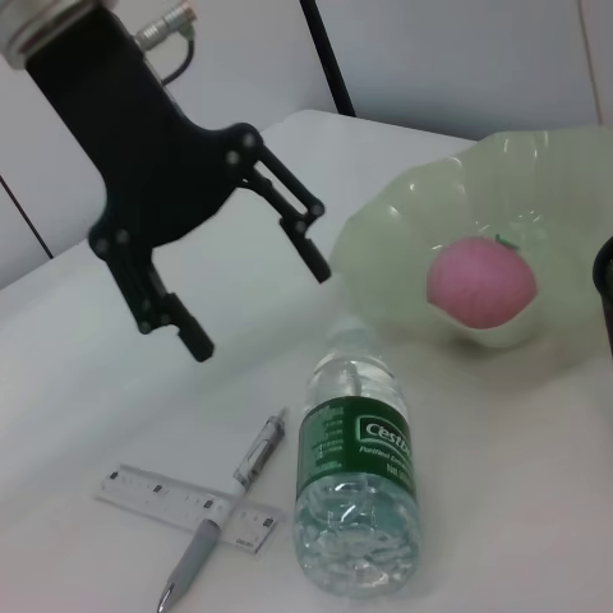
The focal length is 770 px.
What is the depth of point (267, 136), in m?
0.93
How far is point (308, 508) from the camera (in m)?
0.36
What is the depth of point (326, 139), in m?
0.84
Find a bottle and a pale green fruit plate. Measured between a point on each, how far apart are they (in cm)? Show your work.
Bottle: pixel (358, 535), depth ~ 34.0 cm
Pale green fruit plate: pixel (553, 192), depth ~ 54.5 cm
Difference in the image plane ~ 24.5 cm
Depth difference = 54.5 - 34.0 = 20.5 cm
Distance = sqrt(difference in the image plane**2 + depth difference**2) = sqrt(24.5**2 + 20.5**2) = 31.9 cm
